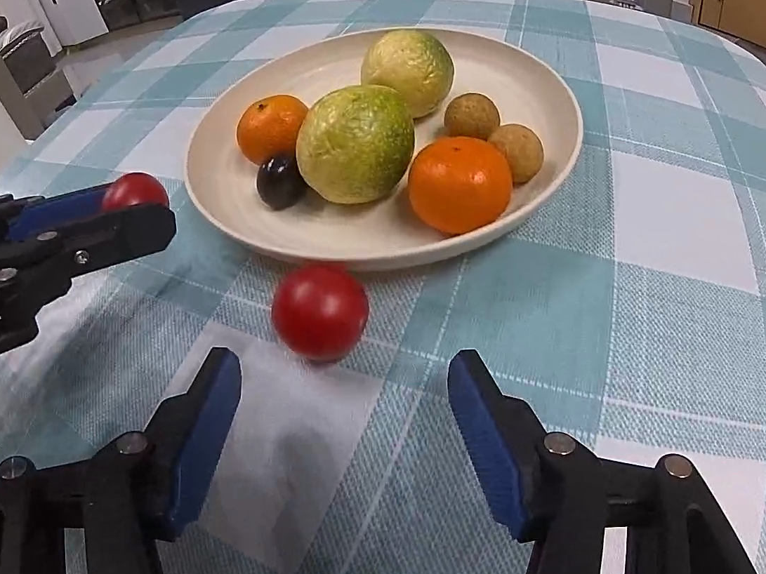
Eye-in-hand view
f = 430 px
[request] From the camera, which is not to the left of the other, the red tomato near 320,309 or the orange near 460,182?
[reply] the orange
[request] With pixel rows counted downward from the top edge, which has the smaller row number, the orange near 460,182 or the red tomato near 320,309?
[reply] the orange
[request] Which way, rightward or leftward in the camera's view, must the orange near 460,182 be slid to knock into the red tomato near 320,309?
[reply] leftward
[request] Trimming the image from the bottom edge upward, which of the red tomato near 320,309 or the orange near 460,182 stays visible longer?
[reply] the orange
